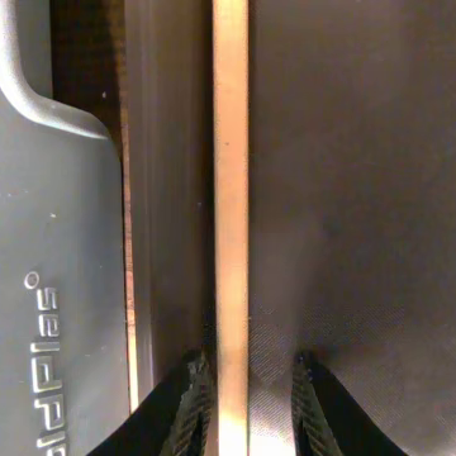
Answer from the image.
Depth-wise, along the approach, the chopstick at (232, 190) lies in front of the fingers by 1.9 cm.
Measured sideways from the fingers, the position of the chopstick at (232, 190) is 0.2 cm to the left.
